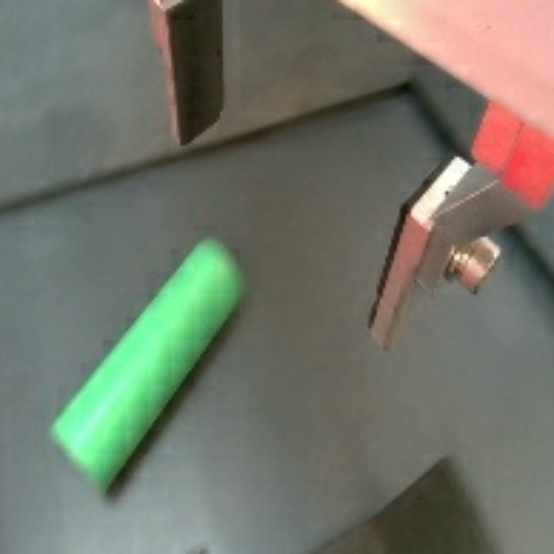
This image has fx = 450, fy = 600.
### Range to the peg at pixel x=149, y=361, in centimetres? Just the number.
20.3

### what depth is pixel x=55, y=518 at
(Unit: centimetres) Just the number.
19.3

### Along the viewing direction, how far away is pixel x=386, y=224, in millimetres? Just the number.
286

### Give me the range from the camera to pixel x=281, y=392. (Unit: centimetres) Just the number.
22.8

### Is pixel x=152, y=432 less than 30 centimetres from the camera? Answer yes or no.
yes

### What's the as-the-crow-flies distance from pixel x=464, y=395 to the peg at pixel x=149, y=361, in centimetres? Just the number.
15.8

